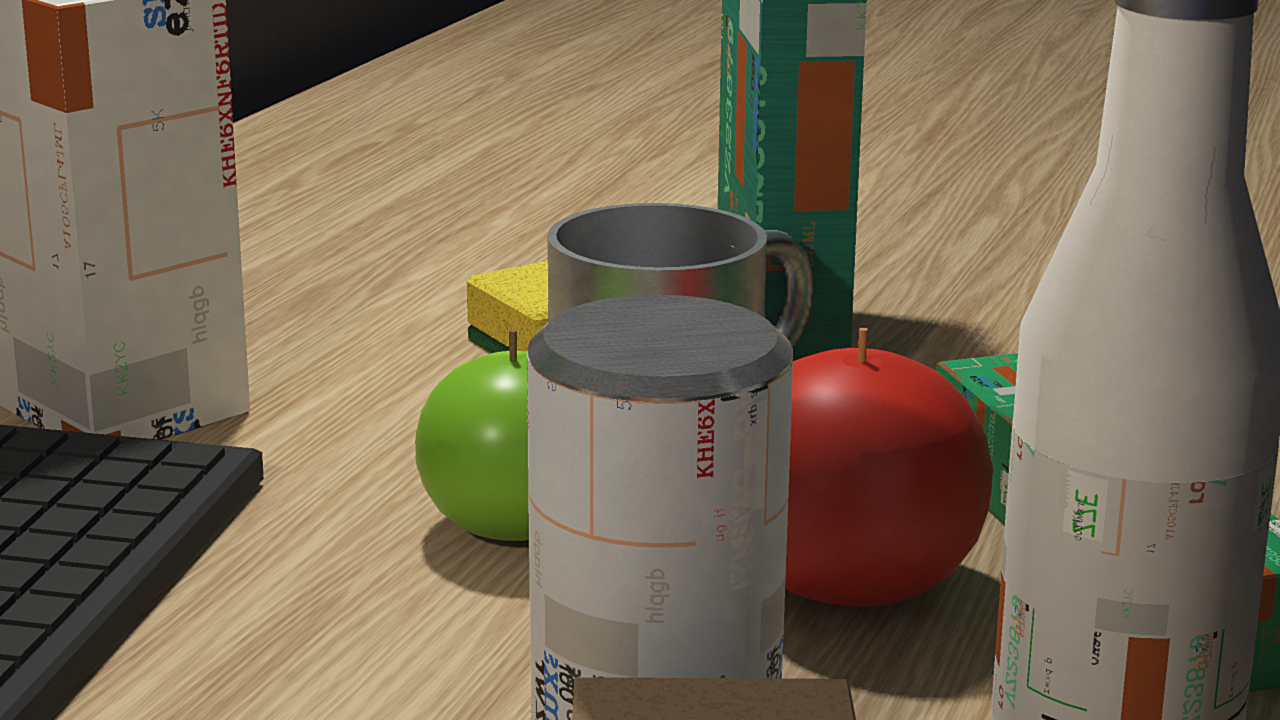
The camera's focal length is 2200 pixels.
(1) depth of the spot at (1044,339)
(1) 268 mm
(2) 490 mm
(3) 147 mm
Solution: 2
(2) depth of the spot at (63,540)
(1) 1216 mm
(2) 373 mm
(3) 207 mm
(4) 674 mm
Solution: 4
(3) depth of the spot at (935,539)
(1) 296 mm
(2) 640 mm
Solution: 2
(4) depth of the spot at (176,285)
(1) 400 mm
(2) 776 mm
Solution: 2
(5) depth of the spot at (675,590)
(1) 535 mm
(2) 244 mm
Solution: 1
(6) depth of the spot at (568,559)
(1) 338 mm
(2) 541 mm
Solution: 2
